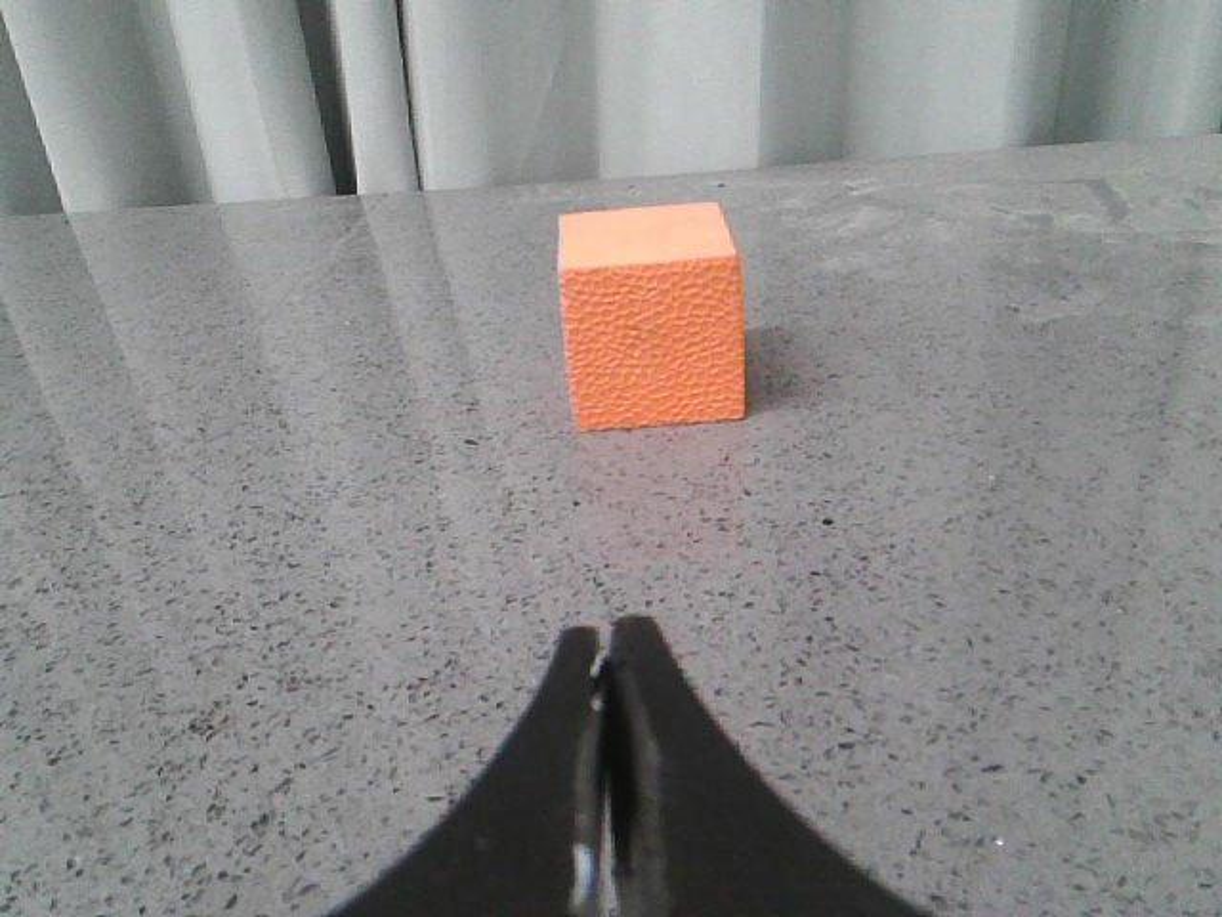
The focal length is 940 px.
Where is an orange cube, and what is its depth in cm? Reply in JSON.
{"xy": [652, 276], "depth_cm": 29.8}
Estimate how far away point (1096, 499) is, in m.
0.27
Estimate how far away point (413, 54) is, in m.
0.60
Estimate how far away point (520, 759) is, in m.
0.08
